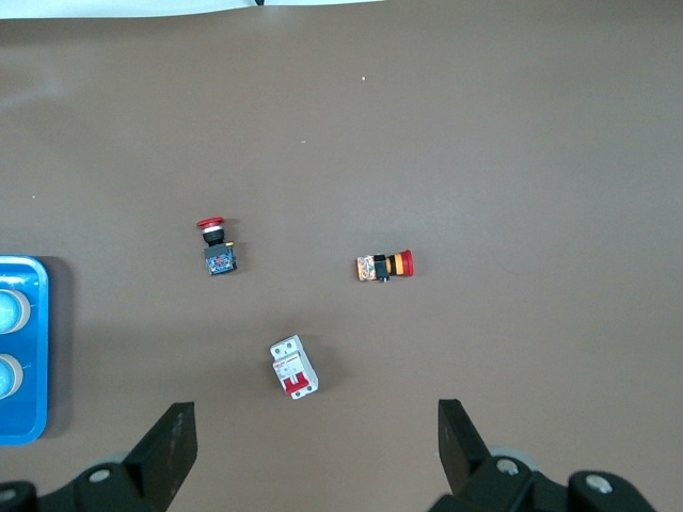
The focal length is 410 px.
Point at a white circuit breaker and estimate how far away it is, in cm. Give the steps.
Position in the image: (292, 367)
Opposite edges: (281, 341), (305, 394)
Apparent size = √((305 - 281)² + (394 - 341)²) = 58 px
Actual size ≈ 7.8 cm
Distance from the camera = focal length · actual size / apparent size = 410 · 7.8 / 58 = 55.1 cm
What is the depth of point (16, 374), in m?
0.586
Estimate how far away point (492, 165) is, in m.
0.602
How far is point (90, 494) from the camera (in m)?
0.096
